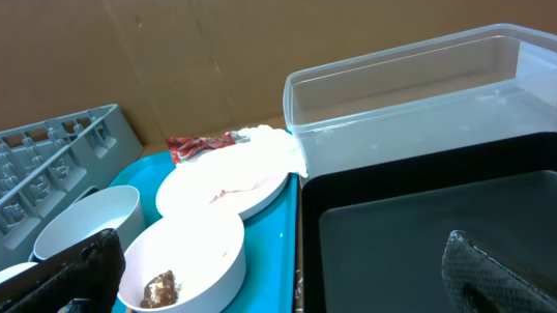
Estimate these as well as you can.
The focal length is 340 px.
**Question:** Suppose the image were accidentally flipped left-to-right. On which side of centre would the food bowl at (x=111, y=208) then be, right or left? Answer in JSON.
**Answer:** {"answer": "right"}

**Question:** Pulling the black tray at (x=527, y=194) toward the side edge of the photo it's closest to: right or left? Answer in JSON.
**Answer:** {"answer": "right"}

